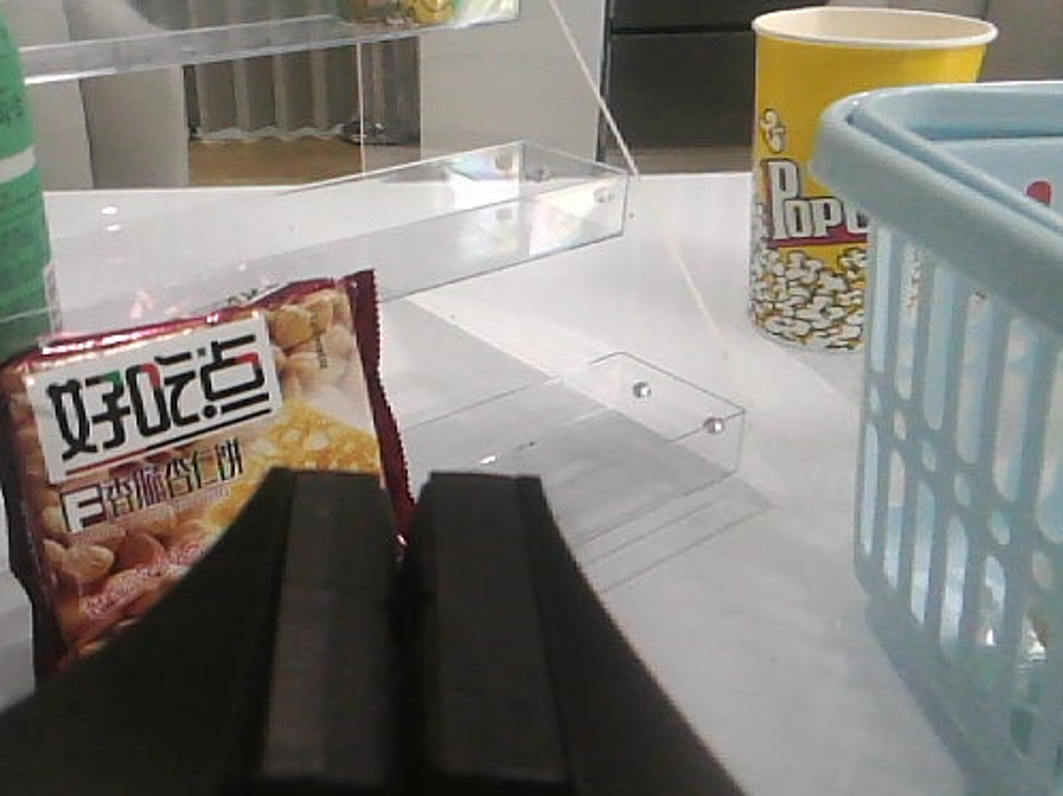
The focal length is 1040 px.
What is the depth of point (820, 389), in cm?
56.1
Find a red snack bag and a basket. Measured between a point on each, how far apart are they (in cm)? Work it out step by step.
Red snack bag: at (131, 440), depth ≈ 32.9 cm
Basket: at (965, 176), depth ≈ 27.6 cm
Gap across the image ≈ 24.4 cm
Depth gap = 32.9 - 27.6 = 5.3 cm
Total distance = √(gap across the image² + depth gap²) = √(24.4² + 5.3²) = 25.0 cm
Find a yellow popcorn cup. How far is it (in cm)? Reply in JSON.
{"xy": [818, 56], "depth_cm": 53.7}
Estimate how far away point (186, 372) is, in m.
0.338
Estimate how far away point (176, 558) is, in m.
0.338
